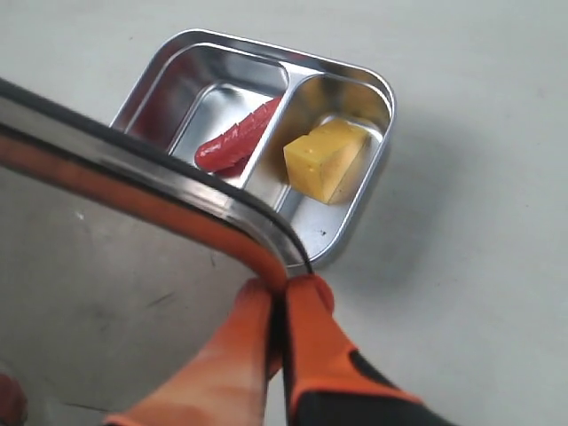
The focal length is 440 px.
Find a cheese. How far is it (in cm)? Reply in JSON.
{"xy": [324, 159], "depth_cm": 30.8}
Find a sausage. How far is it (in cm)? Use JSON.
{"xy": [235, 143], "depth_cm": 35.7}
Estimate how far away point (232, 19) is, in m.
0.442
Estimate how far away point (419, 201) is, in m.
0.315
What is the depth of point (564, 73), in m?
0.310
